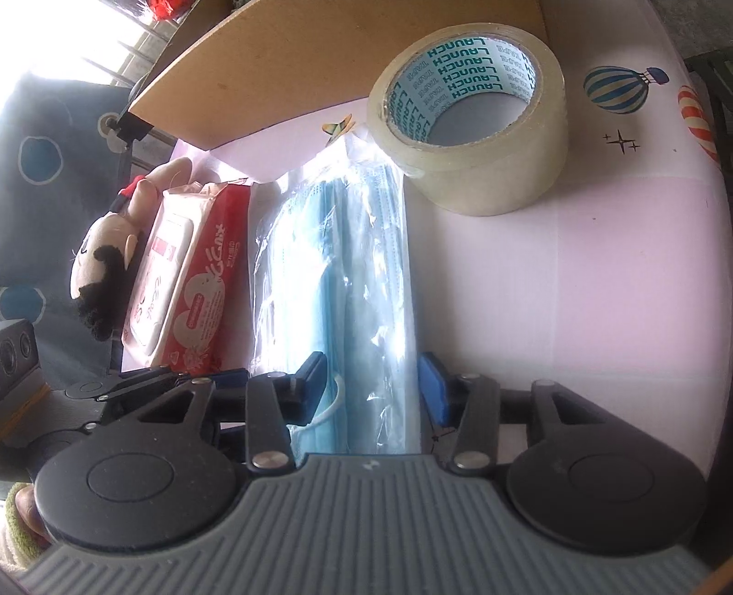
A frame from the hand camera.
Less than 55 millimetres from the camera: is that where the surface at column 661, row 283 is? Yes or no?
no
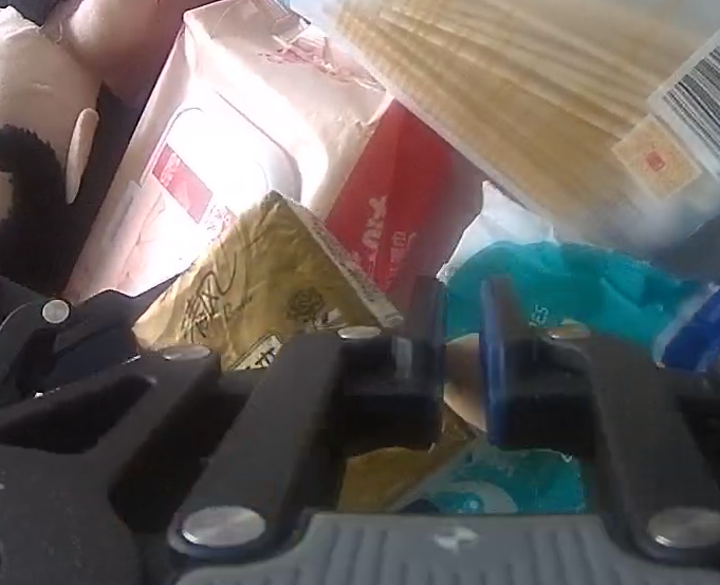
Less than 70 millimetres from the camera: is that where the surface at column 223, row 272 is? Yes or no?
no
